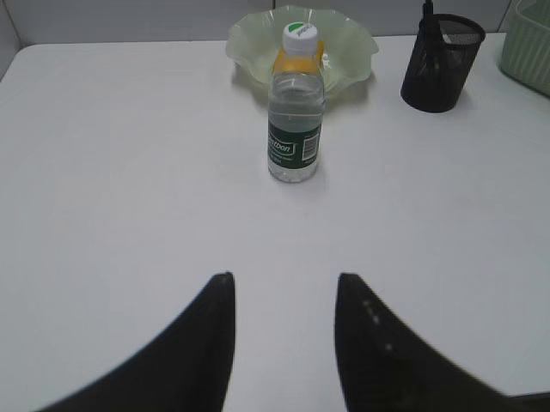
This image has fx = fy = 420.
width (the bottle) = 5.6 centimeters
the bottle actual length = 17.2 centimeters
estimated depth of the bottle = 40.3 centimeters
